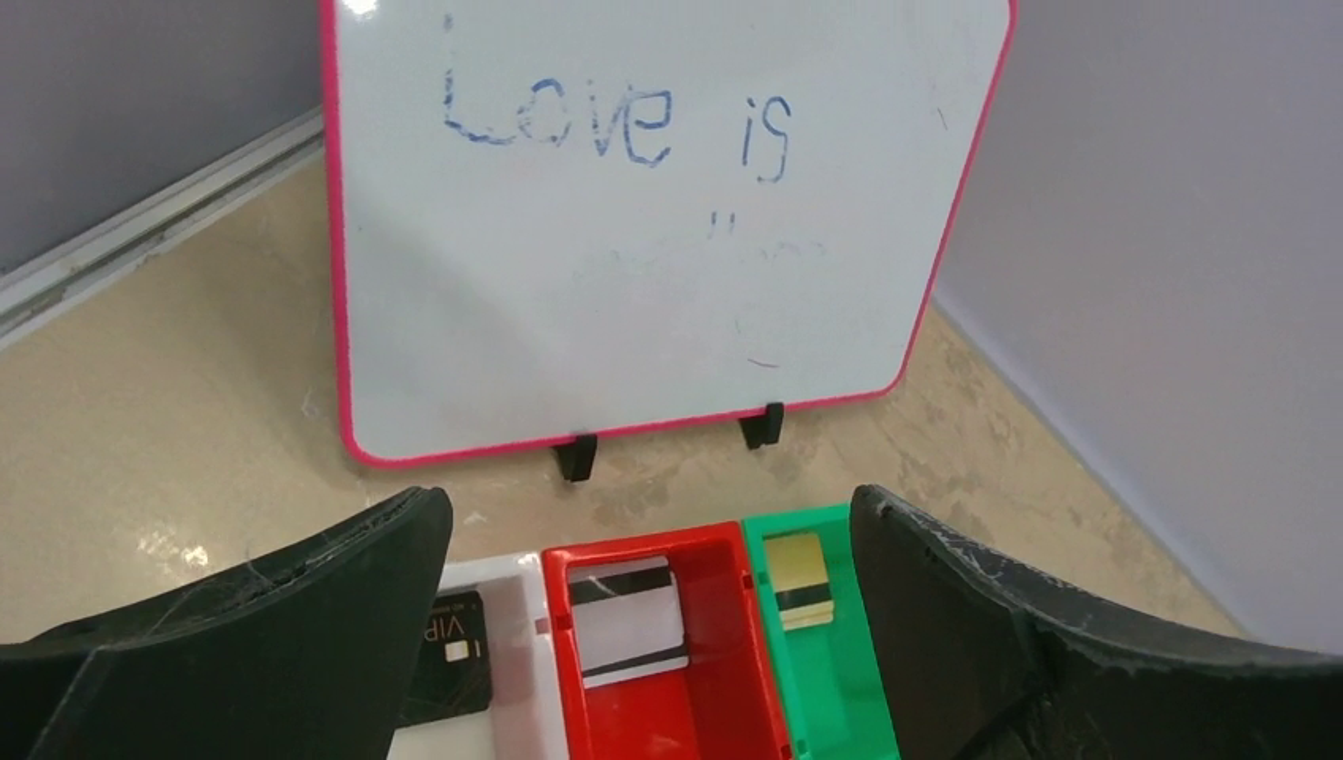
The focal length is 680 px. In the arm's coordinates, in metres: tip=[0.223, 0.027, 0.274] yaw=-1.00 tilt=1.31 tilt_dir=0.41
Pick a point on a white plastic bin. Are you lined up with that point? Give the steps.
White plastic bin: pixel (496, 578)
Where the gripper would land if lowered straight down: (409, 616)
Offset right in the picture ≈ 0.024 m
Offset up in the picture ≈ 0.012 m
Picture right, in the arm's axes = (cos(yaw), sin(yaw)) = (cos(-1.00), sin(-1.00)) = (0.540, -0.841)
Picture up, in the arm's axes = (-sin(yaw), cos(yaw)) = (0.841, 0.540)
Move = offset right × picture right + offset up × picture up = 0.024 × (0.540, -0.841) + 0.012 × (0.841, 0.540) = (0.023, -0.014) m
Goal = tip + move = (0.223, 0.027) + (0.023, -0.014) = (0.246, 0.013) m
Distance to move = √(0.023² + (-0.014)²) = 0.027 m
Lined up (within 0.02 m)? 0.027 ≥ 0.02, so no
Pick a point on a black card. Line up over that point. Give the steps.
Black card: pixel (450, 692)
Where the gripper would land if lowered straight down: (409, 616)
Offset right in the picture ≈ 0.025 m
Offset up in the picture ≈ -0.036 m
Picture right, in the arm's axes = (cos(yaw), sin(yaw)) = (cos(-1.00), sin(-1.00)) = (0.540, -0.841)
Picture up, in the arm's axes = (-sin(yaw), cos(yaw)) = (0.841, 0.540)
Move = offset right × picture right + offset up × picture up = 0.025 × (0.540, -0.841) + (-0.036) × (0.841, 0.540) = (-0.017, -0.040) m
Goal = tip + move = (0.223, 0.027) + (-0.017, -0.040) = (0.206, -0.013) m
Distance to move = √((-0.017)² + (-0.040)²) = 0.043 m
Lined up already (within 0.02 m)? 0.043 ≥ 0.02, so no
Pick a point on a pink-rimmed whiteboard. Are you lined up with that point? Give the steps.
Pink-rimmed whiteboard: pixel (645, 181)
Where the gripper would land if lowered straight down: (409, 616)
Offset right in the picture ≈ 0.060 m
Offset up in the picture ≈ 0.211 m
Picture right, in the arm's axes = (cos(yaw), sin(yaw)) = (cos(-1.00), sin(-1.00)) = (0.540, -0.841)
Picture up, in the arm's axes = (-sin(yaw), cos(yaw)) = (0.841, 0.540)
Move = offset right × picture right + offset up × picture up = 0.060 × (0.540, -0.841) + 0.211 × (0.841, 0.540) = (0.210, 0.063) m
Goal = tip + move = (0.223, 0.027) + (0.210, 0.063) = (0.433, 0.090) m
Distance to move = √(0.210² + 0.063²) = 0.219 m
Lined up (within 0.02 m)? 0.219 ≥ 0.02, so no
